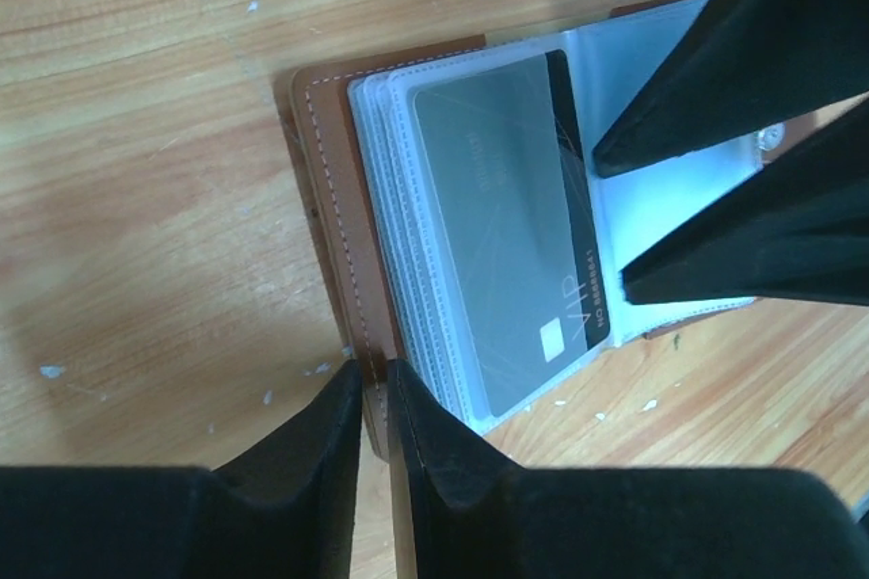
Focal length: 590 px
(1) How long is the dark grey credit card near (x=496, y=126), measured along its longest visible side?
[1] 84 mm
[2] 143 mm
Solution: 1
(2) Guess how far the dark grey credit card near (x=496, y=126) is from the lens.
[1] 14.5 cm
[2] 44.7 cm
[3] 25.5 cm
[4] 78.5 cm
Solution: 1
